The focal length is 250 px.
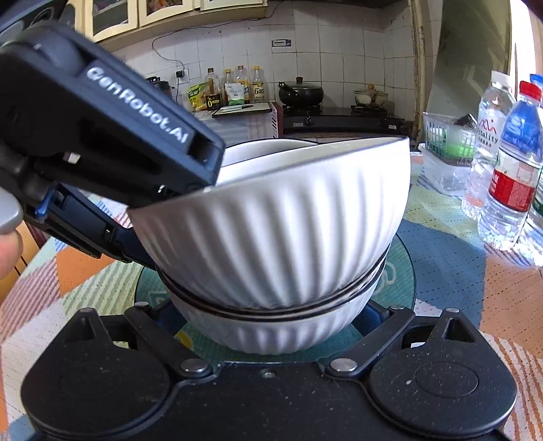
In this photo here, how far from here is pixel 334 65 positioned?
1312 millimetres

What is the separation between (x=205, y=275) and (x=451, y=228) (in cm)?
33.0

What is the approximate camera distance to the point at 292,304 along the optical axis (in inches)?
2.96

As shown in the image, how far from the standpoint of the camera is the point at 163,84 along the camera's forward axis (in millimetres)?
1212

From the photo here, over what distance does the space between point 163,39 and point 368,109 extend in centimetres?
134.9

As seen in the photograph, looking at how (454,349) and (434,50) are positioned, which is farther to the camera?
(434,50)

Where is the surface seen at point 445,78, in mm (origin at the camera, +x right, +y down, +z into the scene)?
(704, -623, 672)

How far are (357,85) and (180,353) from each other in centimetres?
178.1

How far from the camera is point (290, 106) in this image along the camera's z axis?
1.30m

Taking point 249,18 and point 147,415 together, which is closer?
point 147,415

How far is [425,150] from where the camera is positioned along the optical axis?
0.37 m

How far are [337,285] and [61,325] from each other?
286 mm

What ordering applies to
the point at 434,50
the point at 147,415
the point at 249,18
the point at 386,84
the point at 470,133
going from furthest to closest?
the point at 386,84 > the point at 249,18 > the point at 434,50 > the point at 470,133 > the point at 147,415

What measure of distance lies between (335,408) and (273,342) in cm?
4.2

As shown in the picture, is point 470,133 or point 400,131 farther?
point 400,131

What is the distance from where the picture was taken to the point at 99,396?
0.125ft

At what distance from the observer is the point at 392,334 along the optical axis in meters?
0.07

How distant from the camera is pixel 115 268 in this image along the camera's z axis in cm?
27.1

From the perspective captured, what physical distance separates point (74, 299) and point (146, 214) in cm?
26.5

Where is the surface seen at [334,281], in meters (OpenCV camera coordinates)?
(0.020, 0.014, 0.073)

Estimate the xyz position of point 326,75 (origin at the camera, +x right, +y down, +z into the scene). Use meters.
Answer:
(0.376, -1.023, 1.350)

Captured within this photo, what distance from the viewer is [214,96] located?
4.290ft

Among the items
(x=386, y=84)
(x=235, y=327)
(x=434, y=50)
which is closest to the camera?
(x=235, y=327)
